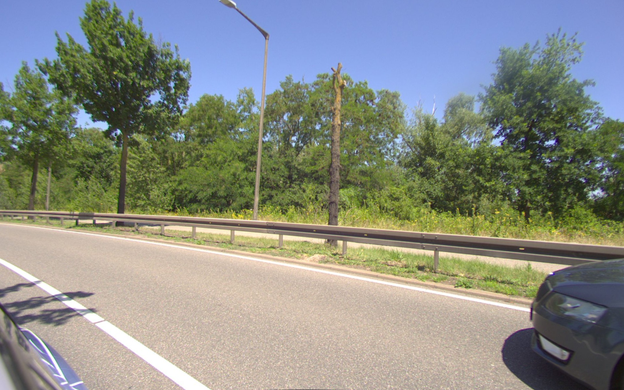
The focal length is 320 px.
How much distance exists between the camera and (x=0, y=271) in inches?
259

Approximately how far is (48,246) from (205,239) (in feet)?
15.3

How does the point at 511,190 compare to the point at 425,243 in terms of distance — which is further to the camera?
the point at 511,190

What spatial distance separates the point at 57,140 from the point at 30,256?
18.0 meters

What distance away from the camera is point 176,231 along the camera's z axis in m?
14.0

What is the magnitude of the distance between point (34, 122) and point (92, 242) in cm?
1780

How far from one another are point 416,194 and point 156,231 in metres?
16.6

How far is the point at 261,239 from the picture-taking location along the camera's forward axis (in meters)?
10.8

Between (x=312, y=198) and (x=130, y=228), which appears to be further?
(x=312, y=198)

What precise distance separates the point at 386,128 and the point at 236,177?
11.8m

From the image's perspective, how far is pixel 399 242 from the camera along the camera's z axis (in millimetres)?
6022

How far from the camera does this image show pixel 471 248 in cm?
520

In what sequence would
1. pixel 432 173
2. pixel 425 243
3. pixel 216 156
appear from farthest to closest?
1. pixel 216 156
2. pixel 432 173
3. pixel 425 243

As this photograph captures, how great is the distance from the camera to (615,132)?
47.8 feet

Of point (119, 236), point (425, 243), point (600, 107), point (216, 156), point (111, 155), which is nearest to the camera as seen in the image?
point (425, 243)

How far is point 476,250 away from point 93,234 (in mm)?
14119

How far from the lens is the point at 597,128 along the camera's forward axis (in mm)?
17355

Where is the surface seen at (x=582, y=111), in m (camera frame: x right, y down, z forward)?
(13.00, -3.78, 15.30)

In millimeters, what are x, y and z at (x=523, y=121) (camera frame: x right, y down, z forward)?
(10472, -3429, 15715)

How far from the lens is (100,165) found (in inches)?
1804

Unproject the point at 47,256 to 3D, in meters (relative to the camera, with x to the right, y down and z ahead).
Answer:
(-6.47, 1.52, 8.09)

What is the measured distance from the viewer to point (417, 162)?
24.3 m

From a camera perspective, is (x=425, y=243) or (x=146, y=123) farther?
(x=146, y=123)
